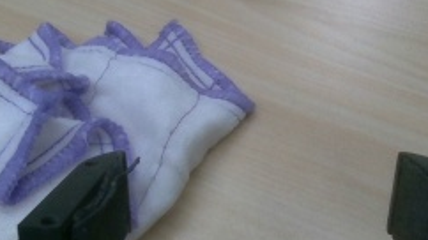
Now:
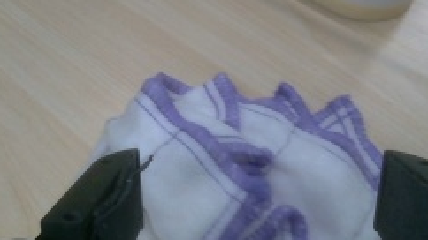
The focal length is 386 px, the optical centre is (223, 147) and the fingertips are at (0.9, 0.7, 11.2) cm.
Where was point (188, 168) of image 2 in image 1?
out of view
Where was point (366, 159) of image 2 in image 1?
[198, 72]
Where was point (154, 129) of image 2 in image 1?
out of view
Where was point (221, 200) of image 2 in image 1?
[17, 118]
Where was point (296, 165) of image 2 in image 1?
[114, 83]
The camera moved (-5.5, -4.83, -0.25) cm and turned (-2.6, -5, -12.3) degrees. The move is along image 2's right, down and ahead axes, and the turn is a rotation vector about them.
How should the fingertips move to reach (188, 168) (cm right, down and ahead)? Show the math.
Match in image 1: out of view, so can't triangulate
Depth ≈ 14.9 cm
Right of the camera = (x − centre x) × depth ÷ focal length = (188 − 223) × 14.9 ÷ 386 = -1.4 cm
Down from the camera = (y − centre y) × depth ÷ focal length = (168 − 147) × 14.9 ÷ 386 = 0.8 cm
Offset = (right, down, depth) − fingertips = (-1.4, 0.8, 14.9) − (0.9, 0.7, 11.2) = (-2.3, 0.1, 3.7) cm
Between the fingers? no
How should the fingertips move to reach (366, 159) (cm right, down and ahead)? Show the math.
Match in image 1: (198, 72)
Lens distortion: small
Without the rotation = (198, 72) rotated by (2.6, 5, 12.3) degrees = (250, 54)
Disparity in x = 250 − 366 = -116 px
Pixels from centre = 250 − 223 = 27 px
Depth = (focal length × move right − pixels from centre × move ahead) ÷ disparity = (386 × (-5.5) − 27 × (-0.25)) ÷ (-116) = (-2123 − (-6.75)) ÷ (-116) = -2116.25 ÷ (-116) = 18.2 cm
Right of the camera = (x − centre x) × depth ÷ focal length = (366 − 223) × 18.2 ÷ 386 = 6.7 cm
Down from the camera = (y − centre y) × depth ÷ focal length = (159 − 147) × 18.2 ÷ 386 = 0.6 cm
Offset = (right, down, depth) − fingertips = (6.7, 0.6, 18.2) − (0.9, 0.7, 11.2) = (5.8, -0.1, 7.0) cm
Between the fingers? no
